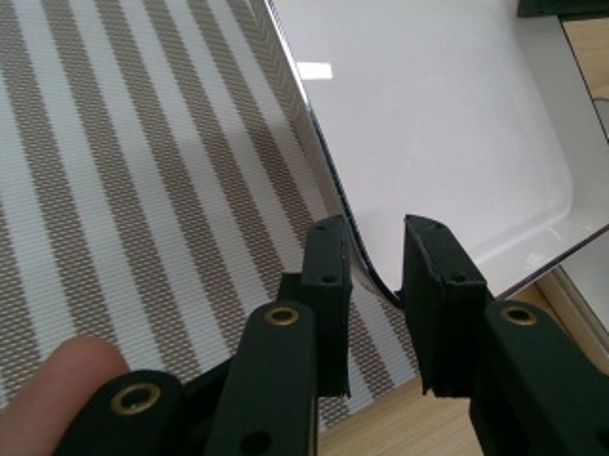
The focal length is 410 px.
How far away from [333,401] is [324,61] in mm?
127

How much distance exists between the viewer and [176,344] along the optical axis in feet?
0.514

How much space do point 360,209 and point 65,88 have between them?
0.475ft

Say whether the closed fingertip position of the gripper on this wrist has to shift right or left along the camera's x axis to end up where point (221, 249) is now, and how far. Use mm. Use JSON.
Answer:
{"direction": "left", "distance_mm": 53}

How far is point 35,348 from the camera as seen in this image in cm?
14.6

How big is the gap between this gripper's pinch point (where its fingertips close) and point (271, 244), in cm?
7.8

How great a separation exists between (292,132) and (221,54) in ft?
0.189

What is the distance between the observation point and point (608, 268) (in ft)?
0.758

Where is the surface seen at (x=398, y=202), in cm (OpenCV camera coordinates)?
(3.4, -0.9, 14.6)

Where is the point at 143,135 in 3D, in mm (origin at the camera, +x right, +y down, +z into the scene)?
(-71, -41, 189)

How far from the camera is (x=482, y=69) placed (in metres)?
0.175

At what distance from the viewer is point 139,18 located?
21.7cm

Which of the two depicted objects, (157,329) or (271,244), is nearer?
(157,329)

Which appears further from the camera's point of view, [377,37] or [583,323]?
[583,323]

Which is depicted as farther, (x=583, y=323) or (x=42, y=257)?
(x=583, y=323)

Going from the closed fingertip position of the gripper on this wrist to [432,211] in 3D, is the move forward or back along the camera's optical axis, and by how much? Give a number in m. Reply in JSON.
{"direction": "forward", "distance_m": 0.042}

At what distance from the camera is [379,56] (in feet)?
0.511

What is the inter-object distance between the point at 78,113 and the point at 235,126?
6.6 centimetres

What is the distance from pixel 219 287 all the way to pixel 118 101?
0.098 m

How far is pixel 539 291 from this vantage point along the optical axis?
0.663 ft

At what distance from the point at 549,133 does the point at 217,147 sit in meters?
0.155

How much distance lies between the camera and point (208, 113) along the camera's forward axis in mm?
203

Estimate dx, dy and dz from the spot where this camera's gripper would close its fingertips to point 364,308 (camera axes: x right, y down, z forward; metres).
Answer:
(0.007, 0.028, 0.068)

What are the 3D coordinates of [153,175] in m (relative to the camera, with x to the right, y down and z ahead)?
(-0.064, -0.022, 0.182)

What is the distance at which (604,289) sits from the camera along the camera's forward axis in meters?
0.224
